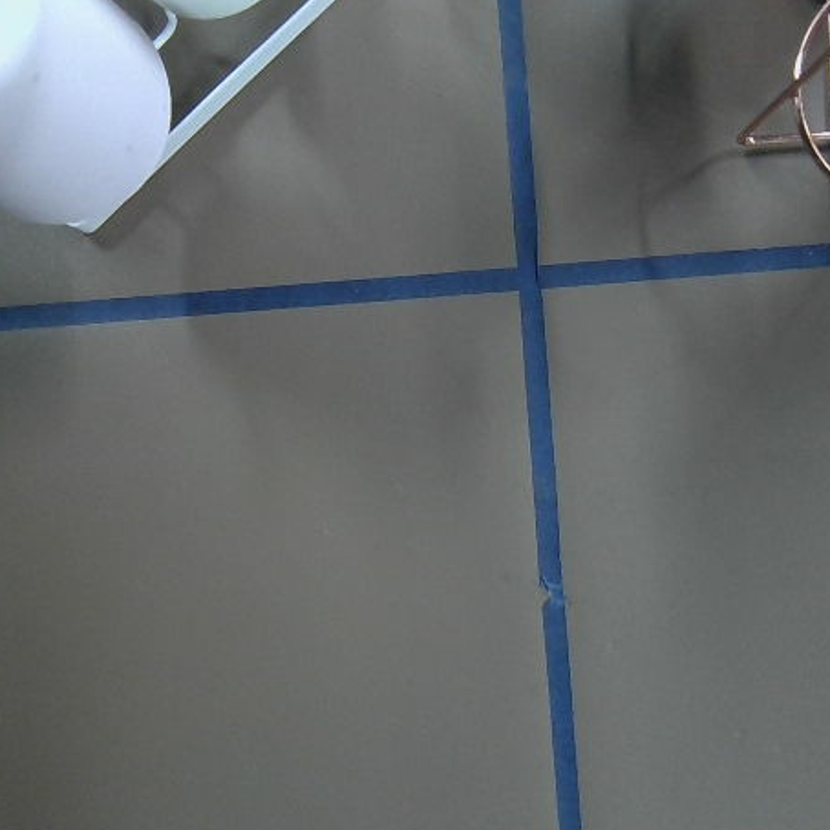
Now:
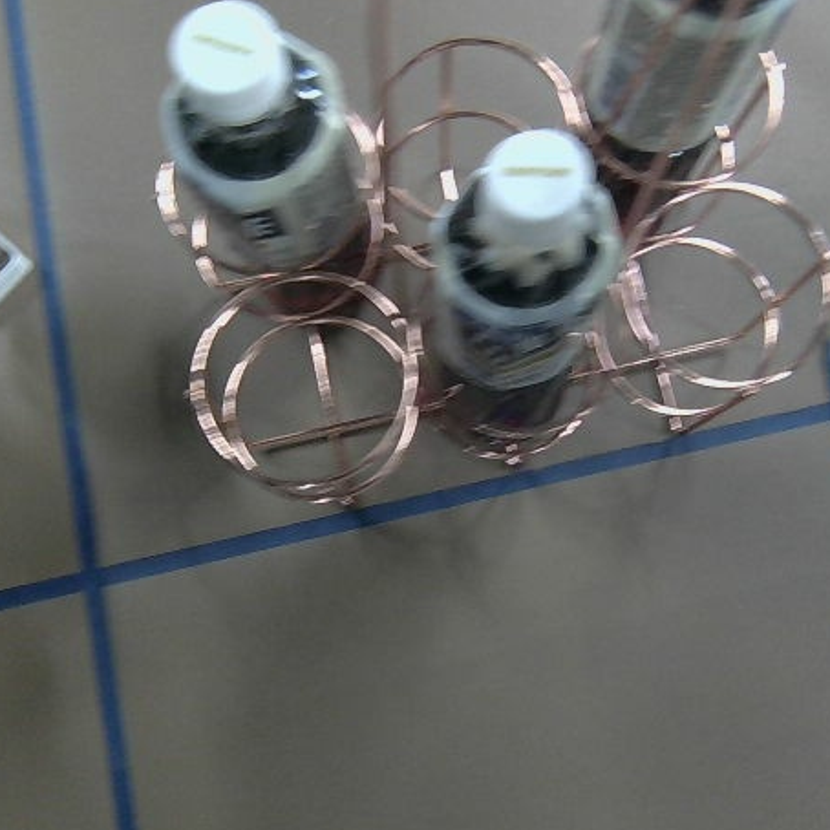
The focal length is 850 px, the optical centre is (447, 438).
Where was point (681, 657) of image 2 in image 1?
out of view
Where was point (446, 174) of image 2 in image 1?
out of view
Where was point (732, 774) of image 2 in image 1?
out of view
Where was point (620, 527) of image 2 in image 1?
out of view
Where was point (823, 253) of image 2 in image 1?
out of view
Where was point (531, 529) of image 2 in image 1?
out of view
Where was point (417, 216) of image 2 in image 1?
out of view
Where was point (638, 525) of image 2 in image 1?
out of view
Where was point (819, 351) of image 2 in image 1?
out of view
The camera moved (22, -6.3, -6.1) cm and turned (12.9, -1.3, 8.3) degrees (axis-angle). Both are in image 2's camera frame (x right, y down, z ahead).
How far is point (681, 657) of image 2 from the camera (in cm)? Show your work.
Same point in image 1: out of view, so can't triangulate
Depth by eye ≈ 42.7 cm
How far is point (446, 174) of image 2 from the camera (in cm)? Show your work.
Same point in image 1: out of view, so can't triangulate
Depth by eye ≈ 47.7 cm
